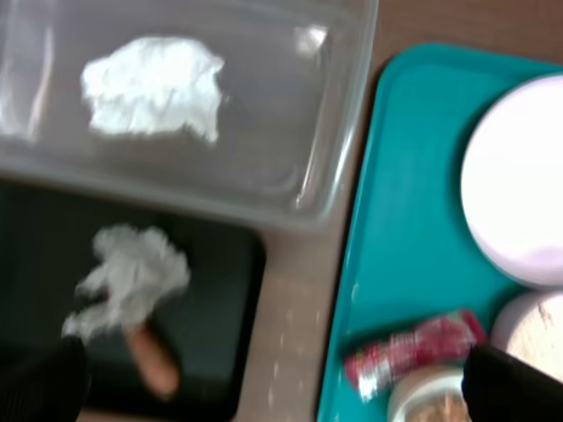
Would shoving the red-and-white wrapper rightward bring it closer to the middle of the picture?
Answer: no
If the red-and-white wrapper were pushed to the left in the image, would it end up nearer the photo's centre?
Answer: yes
If the white bowl at pixel x=562, y=171 gets towed away from the middle of the image, which side goes last, left or right?
Answer: left
